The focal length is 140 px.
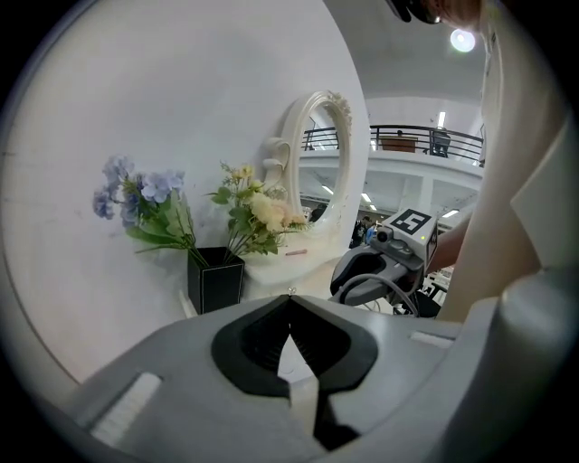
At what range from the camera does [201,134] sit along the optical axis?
0.790 ft

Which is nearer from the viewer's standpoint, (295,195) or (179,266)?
(179,266)

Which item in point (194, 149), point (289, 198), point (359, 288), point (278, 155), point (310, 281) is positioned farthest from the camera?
point (310, 281)

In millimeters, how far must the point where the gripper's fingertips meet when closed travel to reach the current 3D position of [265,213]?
176

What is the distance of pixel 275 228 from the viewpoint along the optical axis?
261mm

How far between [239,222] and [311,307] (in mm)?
206

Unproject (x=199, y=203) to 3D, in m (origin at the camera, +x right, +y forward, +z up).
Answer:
(-0.207, 0.279, 0.062)

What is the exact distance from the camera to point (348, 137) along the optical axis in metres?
0.641

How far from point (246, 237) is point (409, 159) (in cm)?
428.5

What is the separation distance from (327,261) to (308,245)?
118mm

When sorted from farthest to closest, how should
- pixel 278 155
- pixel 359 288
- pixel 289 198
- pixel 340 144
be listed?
pixel 340 144 → pixel 289 198 → pixel 278 155 → pixel 359 288

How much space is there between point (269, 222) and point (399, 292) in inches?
9.39

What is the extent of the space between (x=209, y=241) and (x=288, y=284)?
0.224 meters

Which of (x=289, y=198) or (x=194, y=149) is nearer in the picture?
(x=194, y=149)

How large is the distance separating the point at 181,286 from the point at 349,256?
369 millimetres

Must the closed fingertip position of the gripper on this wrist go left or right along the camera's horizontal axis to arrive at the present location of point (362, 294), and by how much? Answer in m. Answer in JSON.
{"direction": "right", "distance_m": 0.084}

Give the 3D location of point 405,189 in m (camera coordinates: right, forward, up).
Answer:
(3.284, 3.083, 1.141)

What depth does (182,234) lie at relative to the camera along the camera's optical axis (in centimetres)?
18.2

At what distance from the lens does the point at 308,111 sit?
369 millimetres

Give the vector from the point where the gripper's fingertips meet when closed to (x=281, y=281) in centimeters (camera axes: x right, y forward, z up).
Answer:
(-2.5, 18.3, -6.3)

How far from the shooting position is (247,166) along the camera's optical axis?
27.2 cm

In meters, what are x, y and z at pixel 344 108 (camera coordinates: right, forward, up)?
(0.284, 0.539, 0.626)

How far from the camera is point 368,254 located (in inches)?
7.99

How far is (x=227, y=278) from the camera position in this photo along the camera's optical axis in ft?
0.769

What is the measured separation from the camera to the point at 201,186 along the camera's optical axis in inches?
10.74

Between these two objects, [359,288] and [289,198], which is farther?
[289,198]

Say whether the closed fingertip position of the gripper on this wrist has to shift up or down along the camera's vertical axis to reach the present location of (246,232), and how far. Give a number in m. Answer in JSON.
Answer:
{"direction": "up", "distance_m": 0.047}
